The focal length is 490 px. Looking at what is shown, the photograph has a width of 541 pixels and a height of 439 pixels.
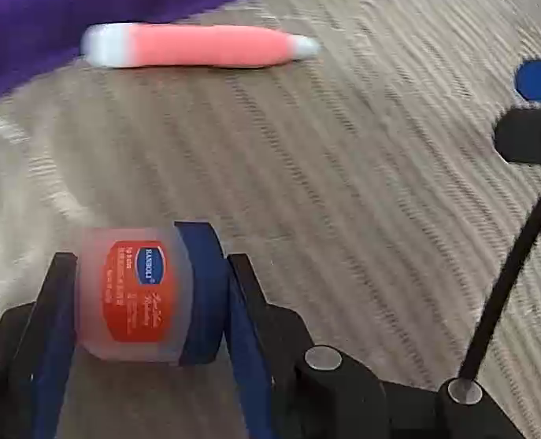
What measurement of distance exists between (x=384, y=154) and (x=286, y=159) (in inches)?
1.69

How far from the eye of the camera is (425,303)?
0.164 m

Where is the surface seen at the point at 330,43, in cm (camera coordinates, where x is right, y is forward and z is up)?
(2.9, 20.6, 7.7)

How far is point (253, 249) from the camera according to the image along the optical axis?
6.01 inches

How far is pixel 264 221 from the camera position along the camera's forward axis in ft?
0.519

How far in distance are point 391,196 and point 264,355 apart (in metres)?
0.108

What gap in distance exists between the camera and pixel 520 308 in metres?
0.177

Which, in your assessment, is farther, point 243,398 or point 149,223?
point 149,223

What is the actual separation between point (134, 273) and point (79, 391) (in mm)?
41

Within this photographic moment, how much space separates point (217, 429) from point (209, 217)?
0.214 feet

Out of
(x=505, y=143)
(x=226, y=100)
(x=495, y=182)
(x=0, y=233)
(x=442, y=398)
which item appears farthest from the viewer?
(x=495, y=182)

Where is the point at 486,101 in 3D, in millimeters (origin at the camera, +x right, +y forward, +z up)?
(113, 225, 54)

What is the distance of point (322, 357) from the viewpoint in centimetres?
8.7

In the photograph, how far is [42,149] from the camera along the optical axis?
0.144 metres

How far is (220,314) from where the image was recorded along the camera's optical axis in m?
0.114

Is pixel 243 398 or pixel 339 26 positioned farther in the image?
pixel 339 26

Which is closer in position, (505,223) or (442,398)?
(442,398)

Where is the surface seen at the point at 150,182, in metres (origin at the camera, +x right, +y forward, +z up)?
(-0.039, 0.151, 0.012)

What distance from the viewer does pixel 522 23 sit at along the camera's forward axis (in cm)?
28.3

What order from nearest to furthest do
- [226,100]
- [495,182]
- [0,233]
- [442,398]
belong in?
[442,398], [0,233], [226,100], [495,182]

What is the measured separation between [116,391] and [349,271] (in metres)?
0.082

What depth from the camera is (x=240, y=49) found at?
17.4cm

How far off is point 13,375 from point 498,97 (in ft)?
0.806
